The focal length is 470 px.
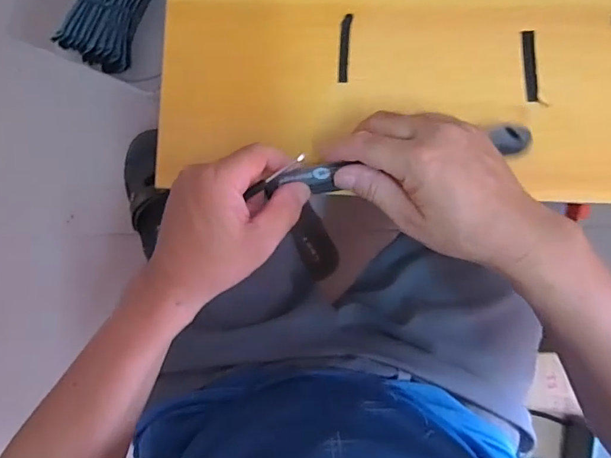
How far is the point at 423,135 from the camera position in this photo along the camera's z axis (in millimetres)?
312

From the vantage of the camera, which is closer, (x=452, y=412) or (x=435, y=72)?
(x=435, y=72)

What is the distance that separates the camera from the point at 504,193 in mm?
317

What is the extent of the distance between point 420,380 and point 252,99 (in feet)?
0.999

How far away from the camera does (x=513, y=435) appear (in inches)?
20.13

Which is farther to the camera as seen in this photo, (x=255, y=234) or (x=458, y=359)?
(x=458, y=359)

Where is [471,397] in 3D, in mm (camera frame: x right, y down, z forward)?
(151, 155, 494)

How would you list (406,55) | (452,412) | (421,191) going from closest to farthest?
(421,191) → (406,55) → (452,412)

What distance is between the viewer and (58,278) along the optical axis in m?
0.993

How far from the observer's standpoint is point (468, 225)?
308 millimetres

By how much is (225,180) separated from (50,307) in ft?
2.850

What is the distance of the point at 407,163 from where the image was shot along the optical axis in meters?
0.307

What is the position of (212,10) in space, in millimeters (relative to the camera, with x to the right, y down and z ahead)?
(-80, -188, 376)

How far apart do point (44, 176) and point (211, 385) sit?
712 mm

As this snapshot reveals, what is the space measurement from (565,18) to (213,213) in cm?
34.5

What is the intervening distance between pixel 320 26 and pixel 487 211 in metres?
0.210

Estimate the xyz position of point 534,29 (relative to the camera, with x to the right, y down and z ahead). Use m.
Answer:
(0.193, -0.172, 0.413)

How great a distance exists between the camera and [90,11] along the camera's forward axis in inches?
30.35

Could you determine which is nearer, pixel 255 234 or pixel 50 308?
pixel 255 234

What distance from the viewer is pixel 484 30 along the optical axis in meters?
0.408

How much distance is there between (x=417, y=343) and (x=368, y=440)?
16.0 cm

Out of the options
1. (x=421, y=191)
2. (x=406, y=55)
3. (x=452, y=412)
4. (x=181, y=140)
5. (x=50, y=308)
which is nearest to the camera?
(x=421, y=191)

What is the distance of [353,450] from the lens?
1.119 ft
